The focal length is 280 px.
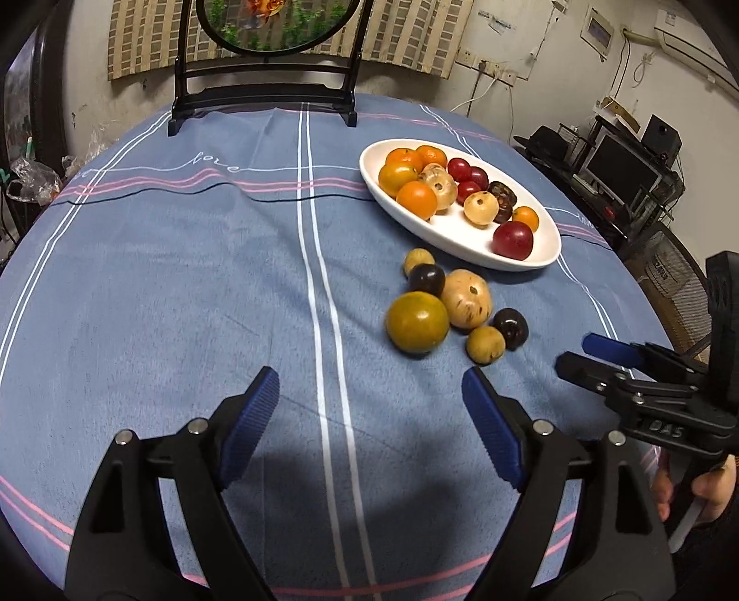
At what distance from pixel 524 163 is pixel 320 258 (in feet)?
1.822

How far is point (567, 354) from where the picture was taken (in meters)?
0.146

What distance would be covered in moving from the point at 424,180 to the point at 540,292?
0.164 metres

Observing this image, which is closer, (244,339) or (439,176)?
(244,339)

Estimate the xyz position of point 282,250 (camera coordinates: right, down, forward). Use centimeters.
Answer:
(-6.5, -3.2, 20.6)

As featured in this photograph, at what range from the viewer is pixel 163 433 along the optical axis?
4.37 inches

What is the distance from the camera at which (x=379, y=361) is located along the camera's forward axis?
173 millimetres

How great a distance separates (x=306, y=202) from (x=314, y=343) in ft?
0.509

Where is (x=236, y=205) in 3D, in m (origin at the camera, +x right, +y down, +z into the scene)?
(-0.117, -0.079, 0.224)

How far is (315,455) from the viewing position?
0.424 ft

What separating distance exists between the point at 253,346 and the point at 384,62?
3.779 feet

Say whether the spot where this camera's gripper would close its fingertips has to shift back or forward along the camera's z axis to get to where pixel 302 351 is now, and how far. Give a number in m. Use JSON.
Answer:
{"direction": "forward", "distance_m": 0.036}

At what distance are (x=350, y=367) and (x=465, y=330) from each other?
3.61 inches

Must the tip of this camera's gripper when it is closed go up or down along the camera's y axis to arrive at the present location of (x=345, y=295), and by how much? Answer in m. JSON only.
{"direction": "up", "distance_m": 0.033}

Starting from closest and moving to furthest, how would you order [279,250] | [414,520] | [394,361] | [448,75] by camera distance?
[414,520] → [394,361] → [279,250] → [448,75]

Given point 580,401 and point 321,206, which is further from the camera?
point 321,206

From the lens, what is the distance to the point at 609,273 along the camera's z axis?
0.322 meters

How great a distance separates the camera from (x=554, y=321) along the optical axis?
231 mm

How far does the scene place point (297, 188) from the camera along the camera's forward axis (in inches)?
11.00

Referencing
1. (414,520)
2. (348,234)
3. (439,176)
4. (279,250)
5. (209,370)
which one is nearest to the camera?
(414,520)

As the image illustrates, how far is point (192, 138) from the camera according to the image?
34.0 centimetres

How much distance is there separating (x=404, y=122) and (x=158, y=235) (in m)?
0.501

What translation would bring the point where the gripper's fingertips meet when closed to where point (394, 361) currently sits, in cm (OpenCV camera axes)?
(1.6, 0.8, 4.5)

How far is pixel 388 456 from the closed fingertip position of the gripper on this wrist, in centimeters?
5.5

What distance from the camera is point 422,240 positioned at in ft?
0.863

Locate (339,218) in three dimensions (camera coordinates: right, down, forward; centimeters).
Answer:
(-2.8, -7.0, 25.8)

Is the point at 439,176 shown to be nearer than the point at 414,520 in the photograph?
No
